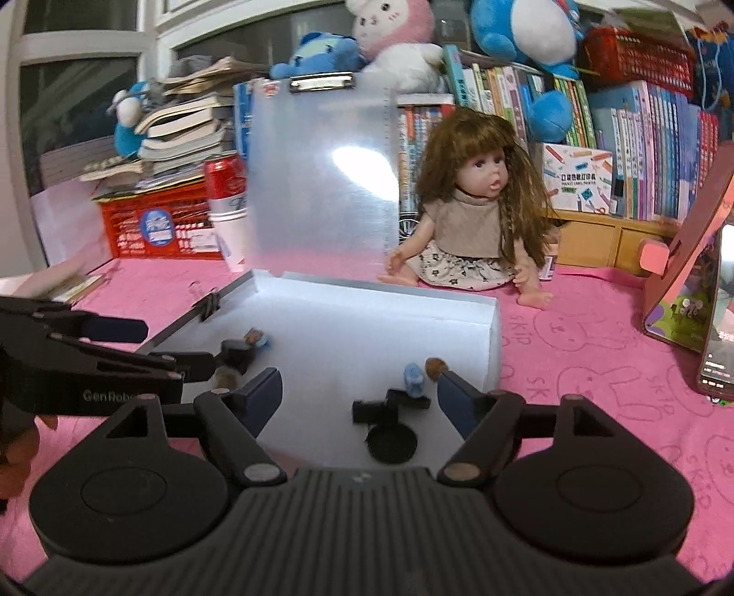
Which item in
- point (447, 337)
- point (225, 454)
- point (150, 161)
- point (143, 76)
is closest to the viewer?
point (225, 454)

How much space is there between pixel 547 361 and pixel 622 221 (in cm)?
30.0

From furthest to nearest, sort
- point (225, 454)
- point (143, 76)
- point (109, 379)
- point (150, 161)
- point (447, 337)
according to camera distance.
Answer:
point (143, 76) → point (150, 161) → point (447, 337) → point (109, 379) → point (225, 454)

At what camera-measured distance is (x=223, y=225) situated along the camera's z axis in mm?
474

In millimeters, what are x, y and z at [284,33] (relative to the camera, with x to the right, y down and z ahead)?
(-180, -591, 603)

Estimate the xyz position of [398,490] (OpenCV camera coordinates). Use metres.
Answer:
(0.006, 0.034, 0.052)

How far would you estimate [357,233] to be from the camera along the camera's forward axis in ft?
1.537

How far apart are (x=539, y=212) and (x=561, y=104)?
17.5 centimetres

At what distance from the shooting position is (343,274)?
47.4cm

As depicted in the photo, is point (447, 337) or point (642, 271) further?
point (642, 271)

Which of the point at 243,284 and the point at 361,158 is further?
the point at 361,158

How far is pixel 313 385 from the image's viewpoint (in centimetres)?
27.7

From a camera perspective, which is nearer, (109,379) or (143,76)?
(109,379)

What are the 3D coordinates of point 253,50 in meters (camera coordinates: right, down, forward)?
(-0.260, -0.576, 0.636)

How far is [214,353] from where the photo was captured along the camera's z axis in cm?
31.7

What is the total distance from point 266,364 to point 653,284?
0.458 metres

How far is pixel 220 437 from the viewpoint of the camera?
0.218 ft

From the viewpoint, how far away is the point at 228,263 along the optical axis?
0.514 m

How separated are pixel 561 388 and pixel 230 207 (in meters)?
0.469

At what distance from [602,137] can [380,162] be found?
1.194 ft

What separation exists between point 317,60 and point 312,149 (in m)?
0.170

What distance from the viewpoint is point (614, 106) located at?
0.376 m

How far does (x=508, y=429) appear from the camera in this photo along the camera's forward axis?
0.071 m
